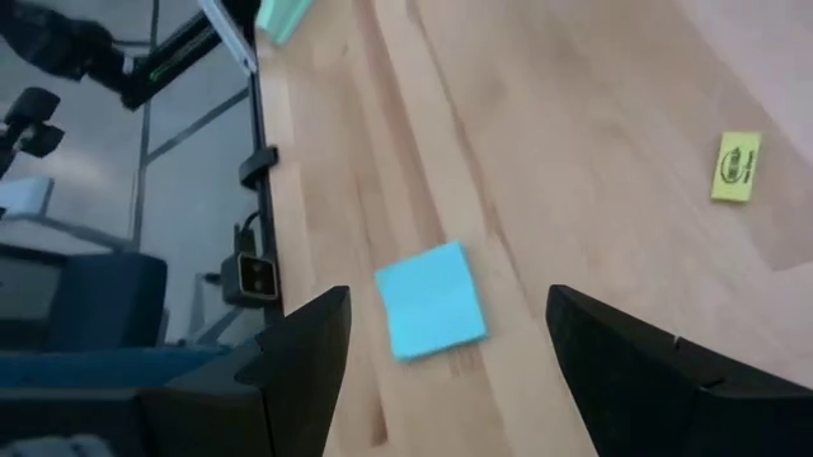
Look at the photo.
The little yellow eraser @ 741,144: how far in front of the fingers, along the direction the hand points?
171 millimeters

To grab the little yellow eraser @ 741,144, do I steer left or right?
Right

